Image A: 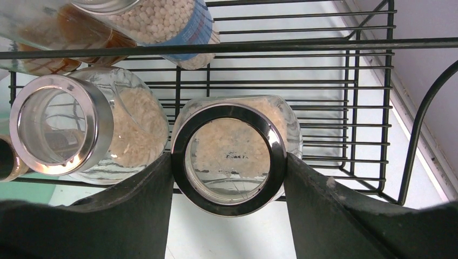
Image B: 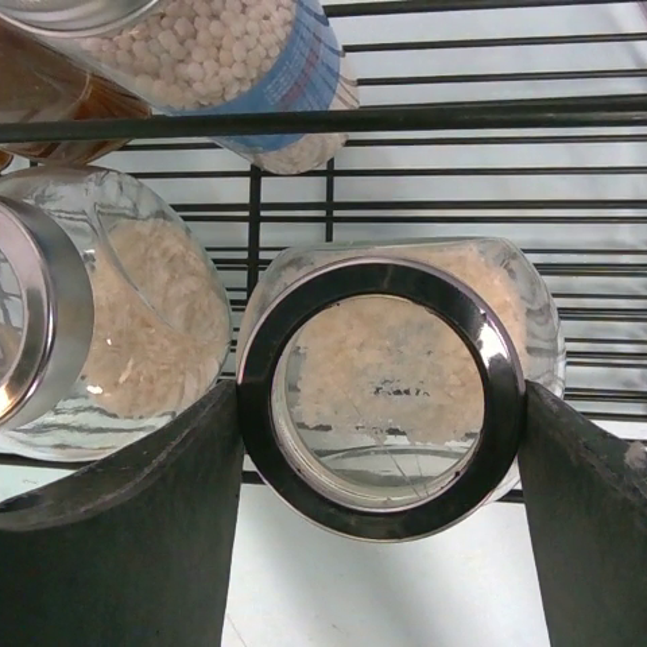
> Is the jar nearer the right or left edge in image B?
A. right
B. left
B
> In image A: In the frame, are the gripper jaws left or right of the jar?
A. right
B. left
A
